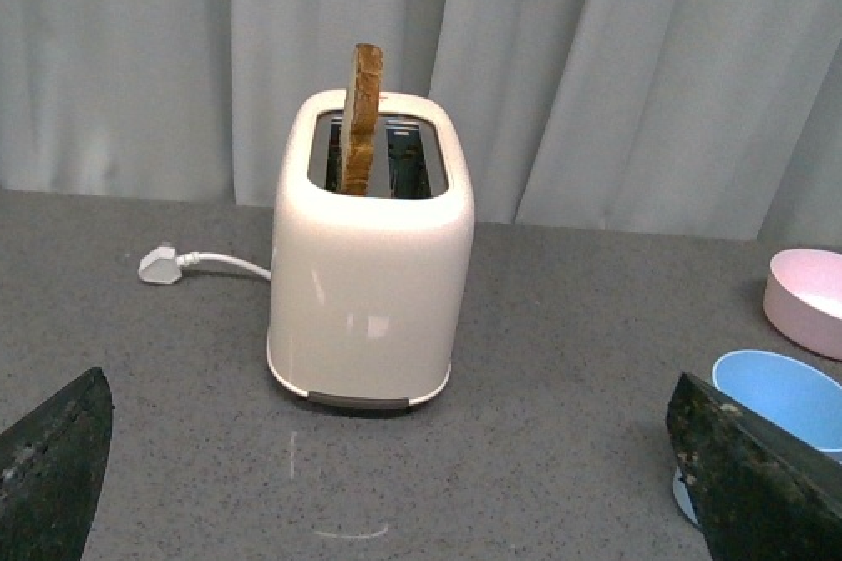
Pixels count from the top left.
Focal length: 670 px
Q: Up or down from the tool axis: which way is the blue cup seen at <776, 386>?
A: Down.
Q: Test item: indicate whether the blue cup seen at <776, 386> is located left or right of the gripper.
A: Right.
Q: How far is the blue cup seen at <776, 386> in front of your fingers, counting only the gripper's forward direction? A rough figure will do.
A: Roughly 25 centimetres.
